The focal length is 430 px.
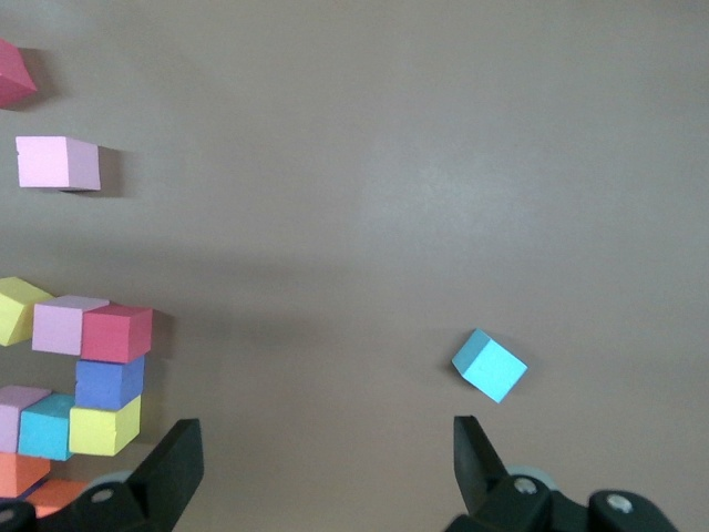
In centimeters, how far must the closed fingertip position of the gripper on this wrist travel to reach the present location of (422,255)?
42.9

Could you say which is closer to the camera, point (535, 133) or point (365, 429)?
point (535, 133)

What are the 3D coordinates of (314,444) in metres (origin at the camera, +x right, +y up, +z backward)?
(-0.061, -0.250, -0.603)

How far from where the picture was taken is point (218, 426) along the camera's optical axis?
23.73 inches

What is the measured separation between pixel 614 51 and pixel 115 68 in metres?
0.648

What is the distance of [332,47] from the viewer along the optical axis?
21.67 inches

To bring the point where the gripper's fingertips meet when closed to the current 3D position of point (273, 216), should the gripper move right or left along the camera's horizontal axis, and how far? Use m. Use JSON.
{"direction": "left", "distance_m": 0.101}

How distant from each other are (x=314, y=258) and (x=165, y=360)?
0.254 metres

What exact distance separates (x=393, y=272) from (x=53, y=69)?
0.523 metres

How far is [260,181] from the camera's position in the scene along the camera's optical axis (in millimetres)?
569

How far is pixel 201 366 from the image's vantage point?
0.595 metres

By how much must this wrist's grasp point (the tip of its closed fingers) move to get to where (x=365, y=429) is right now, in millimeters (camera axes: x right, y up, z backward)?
(22, -167, -435)

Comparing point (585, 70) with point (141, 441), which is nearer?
point (585, 70)

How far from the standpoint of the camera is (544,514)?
96 mm

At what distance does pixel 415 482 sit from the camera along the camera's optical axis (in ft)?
1.986

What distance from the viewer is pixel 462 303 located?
579 millimetres

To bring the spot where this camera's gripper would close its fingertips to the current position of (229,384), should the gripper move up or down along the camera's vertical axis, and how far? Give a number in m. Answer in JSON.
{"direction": "down", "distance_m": 0.102}

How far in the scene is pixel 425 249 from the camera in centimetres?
57.3

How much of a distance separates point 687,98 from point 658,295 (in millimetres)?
258

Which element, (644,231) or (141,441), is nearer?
(644,231)

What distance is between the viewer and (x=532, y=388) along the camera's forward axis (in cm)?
58.9

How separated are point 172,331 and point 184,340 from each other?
21 millimetres

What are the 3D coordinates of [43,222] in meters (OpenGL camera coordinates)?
(-0.428, 0.062, -0.580)

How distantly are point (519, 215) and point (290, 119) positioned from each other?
1.071 ft

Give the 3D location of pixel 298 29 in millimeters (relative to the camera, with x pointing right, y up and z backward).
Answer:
(-76, 307, -549)
